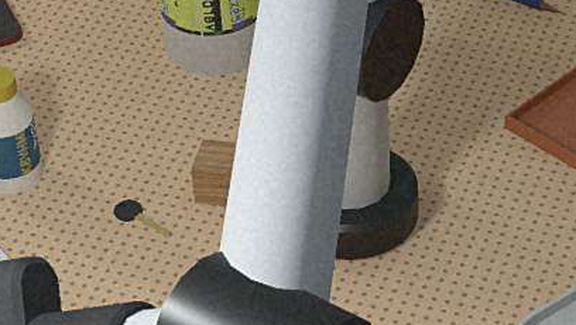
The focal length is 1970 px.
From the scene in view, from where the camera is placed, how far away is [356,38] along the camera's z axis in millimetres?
1051

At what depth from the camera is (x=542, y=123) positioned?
155.0cm

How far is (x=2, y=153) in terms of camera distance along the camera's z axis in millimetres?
1495

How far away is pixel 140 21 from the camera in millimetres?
1681

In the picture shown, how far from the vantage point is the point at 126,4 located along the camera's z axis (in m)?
1.70

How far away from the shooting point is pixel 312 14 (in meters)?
1.04
